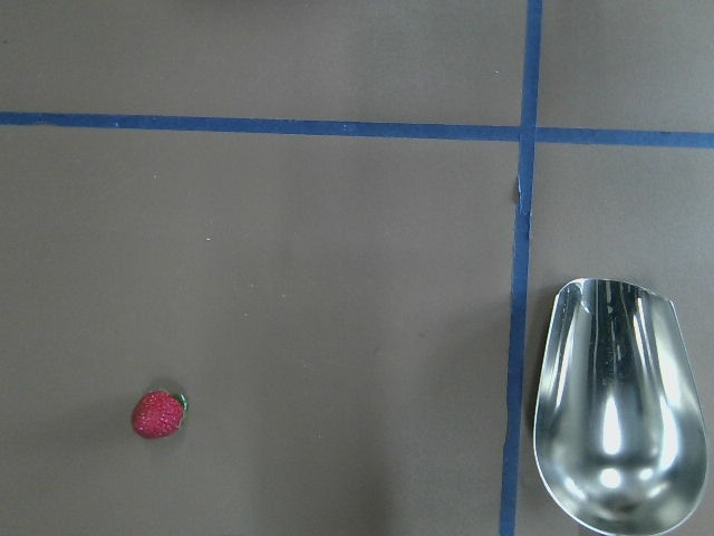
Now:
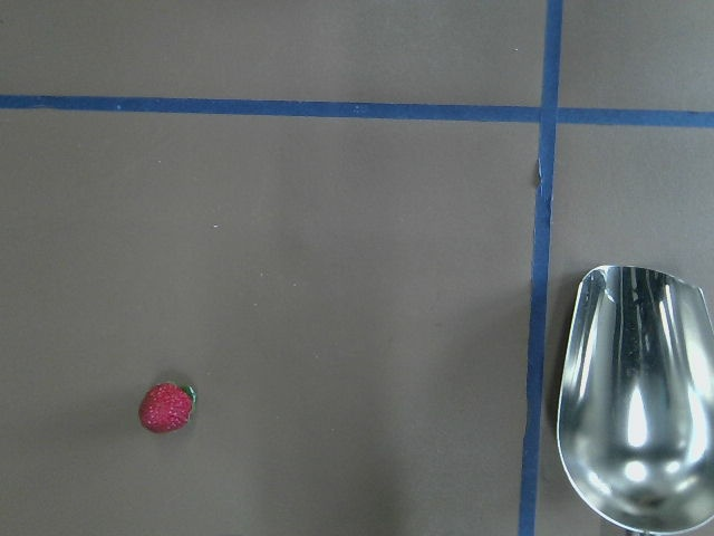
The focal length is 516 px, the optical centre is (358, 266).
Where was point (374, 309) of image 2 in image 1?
[360, 320]
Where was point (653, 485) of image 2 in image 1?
[626, 491]
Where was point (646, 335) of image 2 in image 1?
[618, 346]
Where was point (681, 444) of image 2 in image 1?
[653, 452]
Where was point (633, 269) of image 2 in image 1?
[608, 282]
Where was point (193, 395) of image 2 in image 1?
[184, 403]
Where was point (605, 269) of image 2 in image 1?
[581, 282]
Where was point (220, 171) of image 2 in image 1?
[213, 186]
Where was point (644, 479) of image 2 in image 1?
[618, 485]
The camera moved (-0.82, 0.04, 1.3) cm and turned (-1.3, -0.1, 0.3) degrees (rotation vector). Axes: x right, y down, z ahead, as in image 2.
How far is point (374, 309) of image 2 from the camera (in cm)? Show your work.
Same point in image 1: (360, 320)
Lens distortion: small
Corrected for the turn = (360, 320) rotated by (1.3, 0.1, -0.3) degrees = (361, 308)
Shift in x = 361 − 374 = -13 px
Pixels from centre = 361 − 358 = 3 px
Depth = (focal length × move right − pixels from centre × move ahead) ÷ shift = (516 × (-0.82) − 3 × 1.3) ÷ (-13) = (-423.12 − 3.9) ÷ (-13) = -427.02 ÷ (-13) = 32.8 cm
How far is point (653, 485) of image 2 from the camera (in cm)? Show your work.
Same point in image 1: (626, 491)
Lens distortion: small
Corrected for the turn = (626, 491) rotated by (1.3, 0.1, -0.3) degrees = (626, 476)
Shift in x = 626 − 653 = -27 px
Pixels from centre = 626 − 358 = 268 px
Depth = (focal length × move right − pixels from centre × move ahead) ÷ shift = (516 × (-0.82) − 268 × 1.3) ÷ (-27) = (-423.12 − 348.4) ÷ (-27) = -771.52 ÷ (-27) = 28.6 cm
